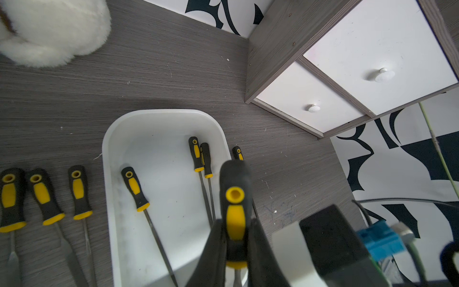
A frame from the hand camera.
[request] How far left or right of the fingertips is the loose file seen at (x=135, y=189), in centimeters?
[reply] About 13.7 centimeters to the left, I think.
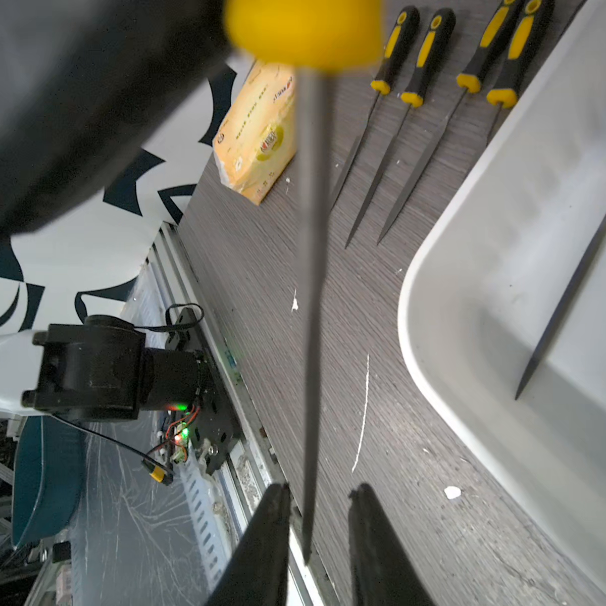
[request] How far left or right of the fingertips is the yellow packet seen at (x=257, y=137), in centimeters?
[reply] About 7.1 centimeters to the left, I think.
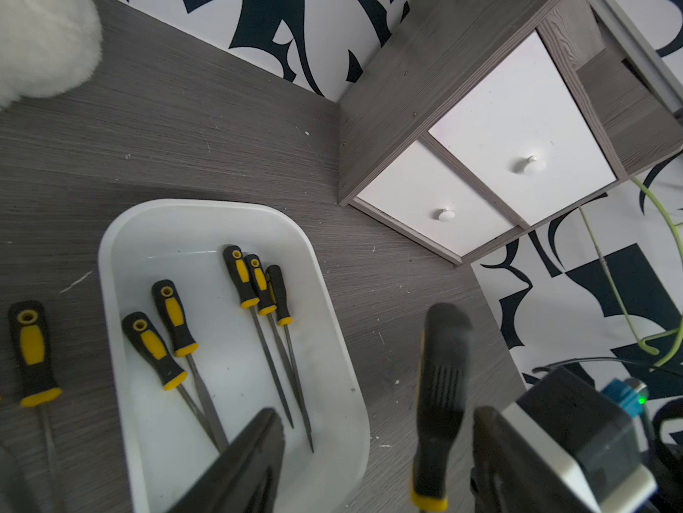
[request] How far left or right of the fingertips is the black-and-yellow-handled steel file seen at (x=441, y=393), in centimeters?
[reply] About 2.1 centimeters to the right, I think.
